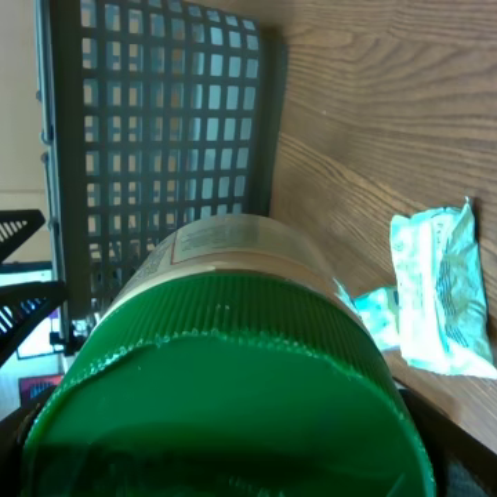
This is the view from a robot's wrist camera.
Seen from the gripper's frame, the fingertips reach the dark basket at (162, 71) by moving 8 cm left, 4 cm up and 43 cm forward.
